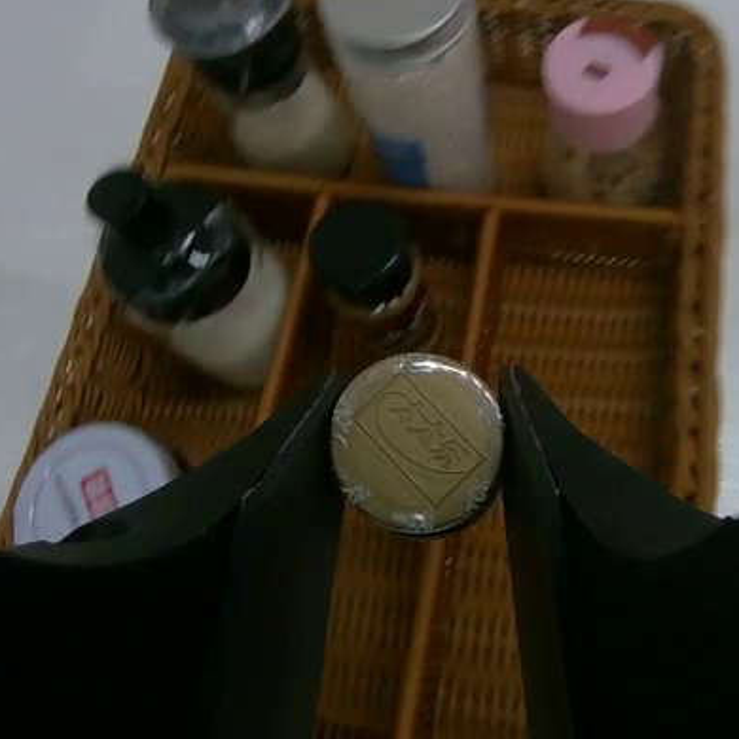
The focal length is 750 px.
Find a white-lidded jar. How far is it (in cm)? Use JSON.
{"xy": [396, 0], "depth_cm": 27.7}
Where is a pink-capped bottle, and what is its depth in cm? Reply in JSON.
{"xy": [603, 65], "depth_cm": 30.4}
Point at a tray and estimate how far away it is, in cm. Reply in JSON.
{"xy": [590, 294], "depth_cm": 38.2}
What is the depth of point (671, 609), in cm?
4.6
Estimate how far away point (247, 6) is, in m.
0.309
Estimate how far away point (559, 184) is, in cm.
36.3
